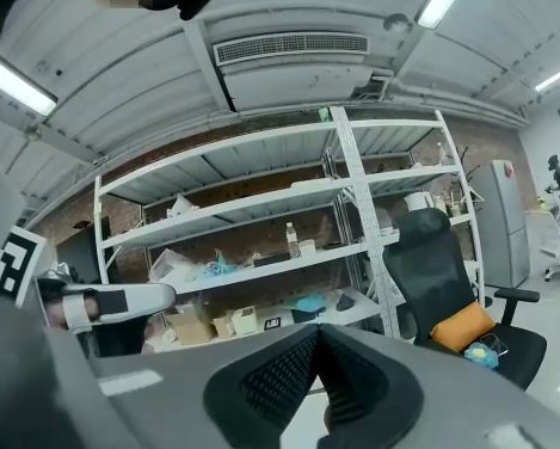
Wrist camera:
(1) How much distance lies between the black office chair located at (449, 281) and point (270, 252), point to point? Measure in inches. Reply in plain English.
Solution: About 54.2 in apart.
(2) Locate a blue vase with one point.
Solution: I can't find the blue vase in this picture.
(3) So how far away from us is point (389, 86) in this picture? Measure in inches. Reply in plain English.
Solution: That's 53.7 in.
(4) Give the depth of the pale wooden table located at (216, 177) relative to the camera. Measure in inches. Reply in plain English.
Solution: I'd need a view that shows the pale wooden table, and this one doesn't.
